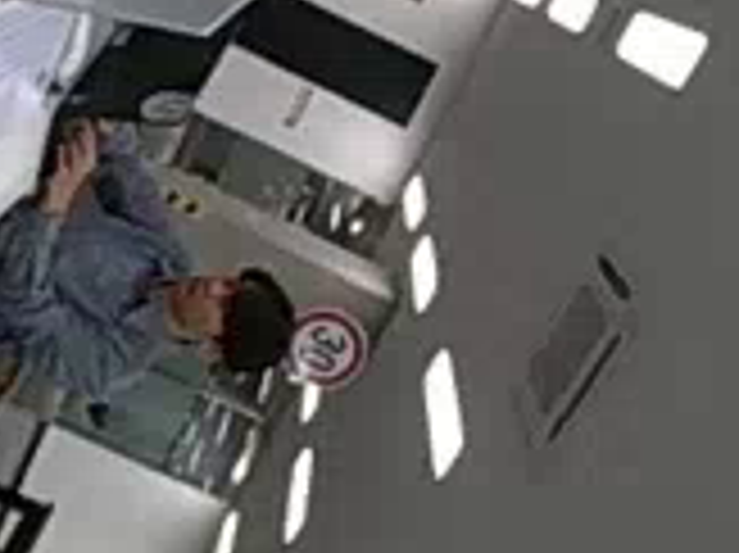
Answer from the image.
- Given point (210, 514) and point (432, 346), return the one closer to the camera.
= point (432, 346)
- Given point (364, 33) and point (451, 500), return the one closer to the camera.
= point (451, 500)
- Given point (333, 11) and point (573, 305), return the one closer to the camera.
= point (573, 305)
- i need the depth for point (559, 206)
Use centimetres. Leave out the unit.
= 549
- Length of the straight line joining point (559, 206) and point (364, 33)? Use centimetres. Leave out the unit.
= 465
